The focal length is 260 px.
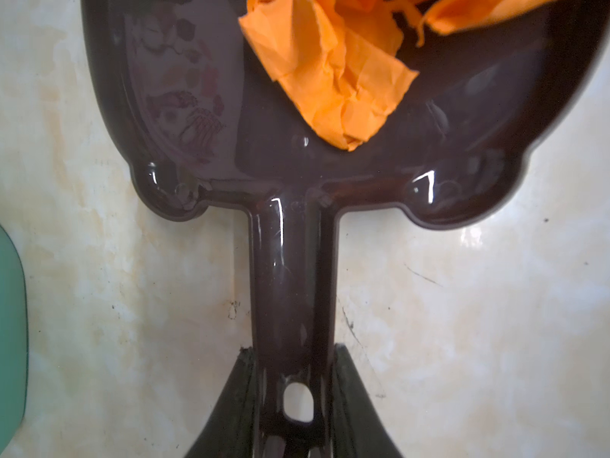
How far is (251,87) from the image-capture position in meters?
0.09

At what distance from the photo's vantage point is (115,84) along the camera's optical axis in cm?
9.5

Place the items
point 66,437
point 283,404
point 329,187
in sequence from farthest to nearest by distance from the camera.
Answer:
point 66,437
point 329,187
point 283,404

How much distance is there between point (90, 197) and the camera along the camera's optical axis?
5.15 inches

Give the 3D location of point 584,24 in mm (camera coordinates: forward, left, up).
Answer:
(74, -78, 54)

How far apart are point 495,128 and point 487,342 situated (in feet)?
0.28

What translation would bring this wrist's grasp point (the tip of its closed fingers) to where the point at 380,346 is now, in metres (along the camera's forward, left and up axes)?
(0.028, -0.042, -0.004)

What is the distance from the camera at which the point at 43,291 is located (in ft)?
0.49

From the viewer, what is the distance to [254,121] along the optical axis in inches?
3.68

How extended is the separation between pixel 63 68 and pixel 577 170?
0.23 meters

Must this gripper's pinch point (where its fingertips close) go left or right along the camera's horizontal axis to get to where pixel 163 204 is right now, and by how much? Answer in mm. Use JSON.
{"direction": "left", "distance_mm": 46}

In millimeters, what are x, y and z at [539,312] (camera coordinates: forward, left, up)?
(111, -95, -32)

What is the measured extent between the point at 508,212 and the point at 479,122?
4.1 cm

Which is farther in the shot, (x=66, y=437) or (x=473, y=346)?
(x=66, y=437)

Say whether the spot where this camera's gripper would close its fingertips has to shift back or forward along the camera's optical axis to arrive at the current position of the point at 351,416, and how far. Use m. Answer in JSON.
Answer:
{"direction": "back", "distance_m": 0.038}

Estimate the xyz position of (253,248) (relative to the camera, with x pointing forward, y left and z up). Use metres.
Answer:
(0.085, 0.017, -0.006)

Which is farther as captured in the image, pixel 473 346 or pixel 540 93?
pixel 473 346

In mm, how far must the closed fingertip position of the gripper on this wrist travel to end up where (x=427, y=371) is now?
70

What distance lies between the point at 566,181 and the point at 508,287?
0.04 meters

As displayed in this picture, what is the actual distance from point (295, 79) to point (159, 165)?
0.06 m

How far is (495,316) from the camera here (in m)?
0.11

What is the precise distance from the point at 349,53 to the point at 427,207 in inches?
1.97

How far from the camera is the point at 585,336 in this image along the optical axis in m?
0.11

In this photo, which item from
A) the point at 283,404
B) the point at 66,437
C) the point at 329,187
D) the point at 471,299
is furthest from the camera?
the point at 66,437

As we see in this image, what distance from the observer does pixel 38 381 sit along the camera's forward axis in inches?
6.53

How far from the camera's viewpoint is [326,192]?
0.09m
